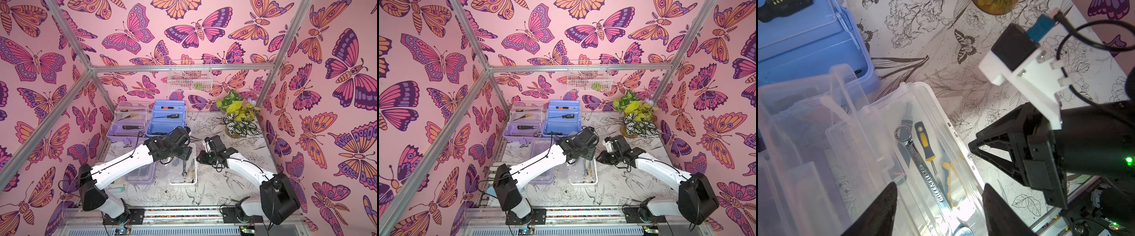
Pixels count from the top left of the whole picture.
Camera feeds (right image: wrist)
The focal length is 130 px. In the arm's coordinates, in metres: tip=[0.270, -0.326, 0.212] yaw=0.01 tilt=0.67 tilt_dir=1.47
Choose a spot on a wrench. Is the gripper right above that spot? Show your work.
Wrench: pixel (921, 163)
Going straight down, the gripper lands at: (933, 160)
Offset right in the image ≈ -0.024 m
Offset up in the image ≈ -0.003 m
Image right, in the arm's axes = (cos(yaw), sin(yaw)) = (cos(0.01), sin(0.01)) = (1.000, 0.010)
Image up, in the arm's axes = (-sin(yaw), cos(yaw)) = (-0.010, 1.000)
Move = offset right * image right + offset up * image up = -0.024 * (1.000, 0.010) + (-0.003) * (-0.010, 1.000) = (-0.024, -0.003) m
Goal = tip + move = (0.270, -0.326) + (-0.024, -0.003) = (0.246, -0.329) m
Length of the move = sqrt((-0.024)^2 + (-0.003)^2) = 0.024 m
Lined up (within 0.02 m)? 0.024 >= 0.02, so no
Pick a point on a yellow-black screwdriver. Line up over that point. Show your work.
Yellow-black screwdriver: pixel (924, 140)
Going straight down, the gripper lands at: (933, 160)
Offset right in the image ≈ -0.020 m
Offset up in the image ≈ 0.037 m
Image right, in the arm's axes = (cos(yaw), sin(yaw)) = (cos(0.01), sin(0.01)) = (1.000, 0.010)
Image up, in the arm's axes = (-sin(yaw), cos(yaw)) = (-0.010, 1.000)
Move = offset right * image right + offset up * image up = -0.020 * (1.000, 0.010) + 0.037 * (-0.010, 1.000) = (-0.020, 0.037) m
Goal = tip + move = (0.270, -0.326) + (-0.020, 0.037) = (0.250, -0.289) m
Length of the move = sqrt((-0.020)^2 + 0.037^2) = 0.042 m
Lined up before the move (within 0.02 m)? 0.042 >= 0.02, so no
